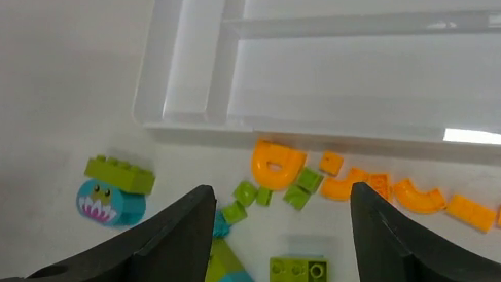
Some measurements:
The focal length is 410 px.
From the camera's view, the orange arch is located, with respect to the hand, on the left.
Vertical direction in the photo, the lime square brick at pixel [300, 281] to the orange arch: up.
